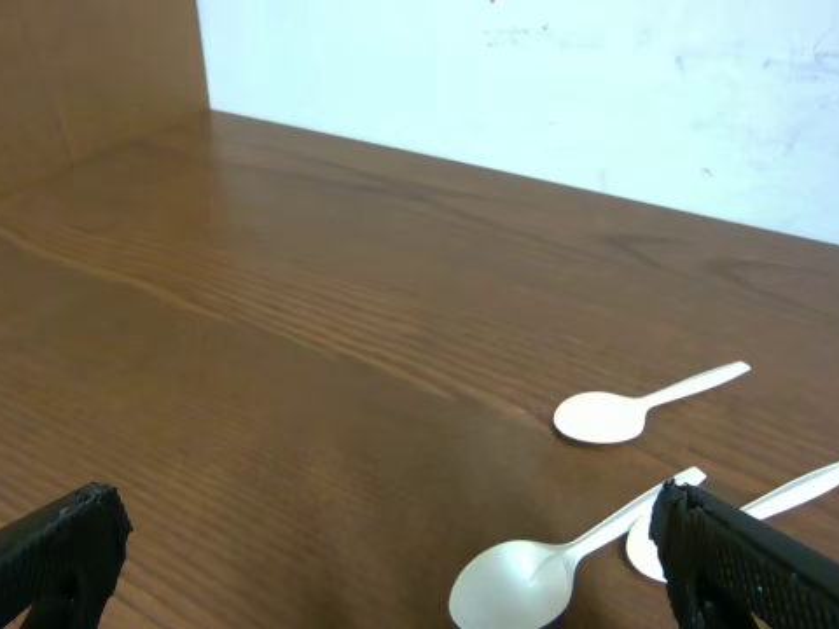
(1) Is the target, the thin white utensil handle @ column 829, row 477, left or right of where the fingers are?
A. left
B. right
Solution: B
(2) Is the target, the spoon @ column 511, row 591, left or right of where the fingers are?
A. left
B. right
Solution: B
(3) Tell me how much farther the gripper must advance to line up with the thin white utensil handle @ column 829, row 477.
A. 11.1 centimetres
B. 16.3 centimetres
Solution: B
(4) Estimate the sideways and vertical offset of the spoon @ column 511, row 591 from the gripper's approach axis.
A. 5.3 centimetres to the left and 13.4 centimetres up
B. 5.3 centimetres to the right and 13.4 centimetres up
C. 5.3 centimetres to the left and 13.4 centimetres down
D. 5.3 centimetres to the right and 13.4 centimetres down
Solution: D
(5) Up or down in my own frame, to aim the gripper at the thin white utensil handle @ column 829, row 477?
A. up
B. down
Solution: B
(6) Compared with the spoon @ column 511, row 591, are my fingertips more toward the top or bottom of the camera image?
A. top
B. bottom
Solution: A
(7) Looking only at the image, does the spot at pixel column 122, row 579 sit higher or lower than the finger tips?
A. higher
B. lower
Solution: B
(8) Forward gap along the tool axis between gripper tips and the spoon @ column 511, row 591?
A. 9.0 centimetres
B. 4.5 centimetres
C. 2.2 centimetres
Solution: A
